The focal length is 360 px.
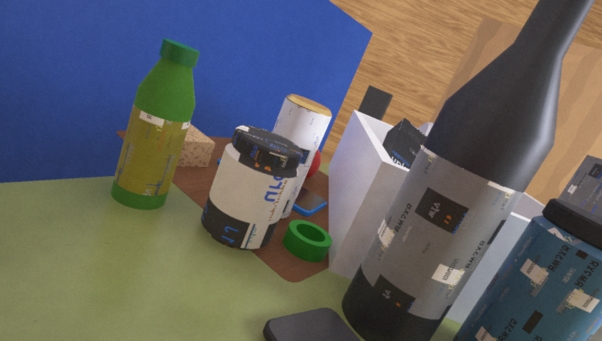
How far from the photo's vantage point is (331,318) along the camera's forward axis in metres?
0.275

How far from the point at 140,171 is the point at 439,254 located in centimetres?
24.7

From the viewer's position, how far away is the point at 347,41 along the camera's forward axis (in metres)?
1.260

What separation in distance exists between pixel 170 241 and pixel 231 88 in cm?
69.6

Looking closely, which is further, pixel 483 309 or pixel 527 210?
pixel 527 210

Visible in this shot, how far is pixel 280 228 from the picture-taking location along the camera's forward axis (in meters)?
0.394

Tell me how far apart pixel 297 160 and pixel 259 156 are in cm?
3.6

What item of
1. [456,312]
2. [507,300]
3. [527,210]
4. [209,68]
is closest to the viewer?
[507,300]

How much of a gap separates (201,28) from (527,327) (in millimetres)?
766

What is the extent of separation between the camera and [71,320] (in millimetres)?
199

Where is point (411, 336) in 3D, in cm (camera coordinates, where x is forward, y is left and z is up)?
(27.0, -8.2, -12.3)

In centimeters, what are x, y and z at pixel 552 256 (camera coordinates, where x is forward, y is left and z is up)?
(25.0, -17.4, -5.9)

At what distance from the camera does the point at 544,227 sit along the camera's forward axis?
260mm

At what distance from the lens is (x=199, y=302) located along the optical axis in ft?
0.817

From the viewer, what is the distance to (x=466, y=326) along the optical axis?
0.300 m

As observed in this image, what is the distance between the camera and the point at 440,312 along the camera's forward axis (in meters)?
0.268
